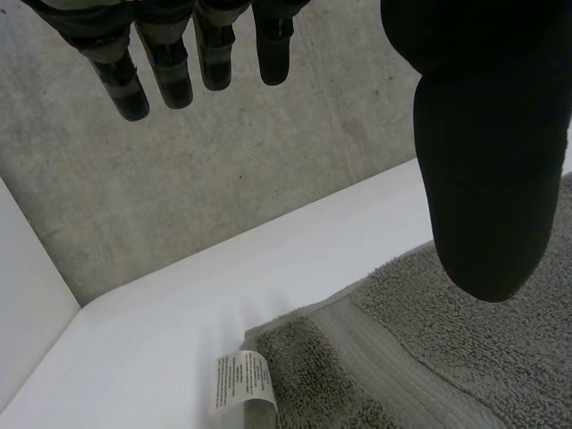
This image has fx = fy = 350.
Input: Which one is more in the foreground, the surface at column 67, row 386 or the surface at column 296, row 218?
Output: the surface at column 67, row 386
Input: In this picture, how far from the camera is the surface at column 192, row 257 (cm)?
Output: 64.0 cm
Input: Determine whether the surface at column 113, row 172 is located at a distance greater than 90 cm from the camera. (yes/no)
Output: no
Input: What depth would a depth sensor at the camera report for the surface at column 382, row 115 (cm)?
Output: 69.3 cm
Input: Camera-to-surface at column 136, row 264 range (cm)?
Output: 64.4 cm
Input: i need the depth for the surface at column 389, row 79
Answer in cm.
Output: 68.1 cm
